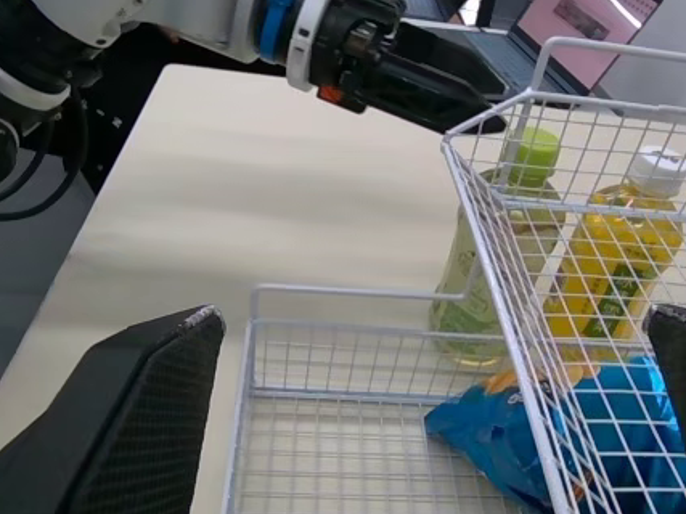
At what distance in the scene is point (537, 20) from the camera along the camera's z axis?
51.12 inches

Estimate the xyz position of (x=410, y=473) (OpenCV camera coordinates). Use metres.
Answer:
(0.036, 0.114, 0.330)

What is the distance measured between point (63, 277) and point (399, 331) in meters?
0.229

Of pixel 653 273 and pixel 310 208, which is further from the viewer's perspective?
pixel 310 208

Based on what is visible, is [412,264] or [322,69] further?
[412,264]

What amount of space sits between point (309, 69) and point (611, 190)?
7.59 inches

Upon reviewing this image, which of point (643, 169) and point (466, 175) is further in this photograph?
point (643, 169)

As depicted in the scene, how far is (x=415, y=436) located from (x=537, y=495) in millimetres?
106

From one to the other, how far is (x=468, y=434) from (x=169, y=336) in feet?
0.767

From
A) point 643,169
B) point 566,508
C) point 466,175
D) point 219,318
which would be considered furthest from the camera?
point 643,169

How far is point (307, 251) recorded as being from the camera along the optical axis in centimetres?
47.3

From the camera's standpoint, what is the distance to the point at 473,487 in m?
0.326

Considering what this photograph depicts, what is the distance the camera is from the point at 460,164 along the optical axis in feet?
0.881

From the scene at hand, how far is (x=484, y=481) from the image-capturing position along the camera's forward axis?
0.329 m

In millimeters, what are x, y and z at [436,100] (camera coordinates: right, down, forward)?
(48, -81, 323)

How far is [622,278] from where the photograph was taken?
34.6 centimetres

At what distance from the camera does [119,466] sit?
65 millimetres

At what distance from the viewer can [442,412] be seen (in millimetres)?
328

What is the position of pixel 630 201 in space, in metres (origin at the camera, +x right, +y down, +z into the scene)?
(0.162, -0.031, 0.342)

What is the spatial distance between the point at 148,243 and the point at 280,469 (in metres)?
0.211

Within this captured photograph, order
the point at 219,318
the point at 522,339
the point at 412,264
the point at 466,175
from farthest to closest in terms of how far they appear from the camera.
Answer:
the point at 412,264 → the point at 466,175 → the point at 522,339 → the point at 219,318

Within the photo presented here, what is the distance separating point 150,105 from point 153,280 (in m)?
0.274

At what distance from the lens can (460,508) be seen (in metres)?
0.316
